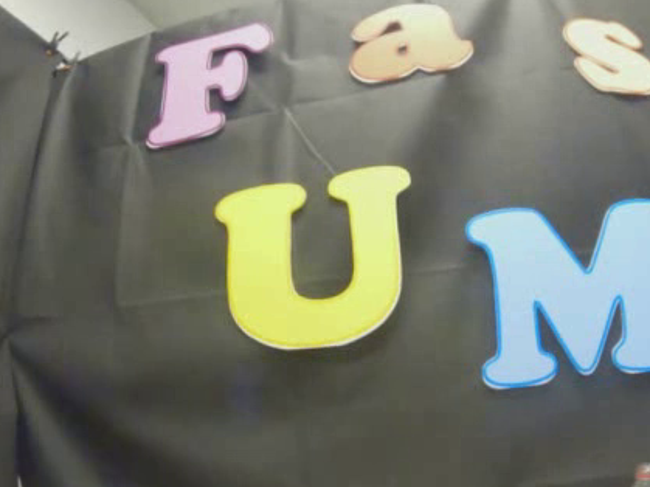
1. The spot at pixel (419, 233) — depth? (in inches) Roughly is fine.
Its depth is about 33 inches.
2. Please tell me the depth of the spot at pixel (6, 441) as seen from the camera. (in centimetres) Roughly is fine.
Roughly 80 centimetres.
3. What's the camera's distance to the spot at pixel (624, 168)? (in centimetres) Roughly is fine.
Roughly 79 centimetres.
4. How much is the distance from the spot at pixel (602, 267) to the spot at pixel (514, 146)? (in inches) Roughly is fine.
Best guess: 12 inches.
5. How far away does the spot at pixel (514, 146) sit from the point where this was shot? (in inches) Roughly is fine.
It's roughly 34 inches from the lens.
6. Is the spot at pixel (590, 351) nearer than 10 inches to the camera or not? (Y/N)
N.
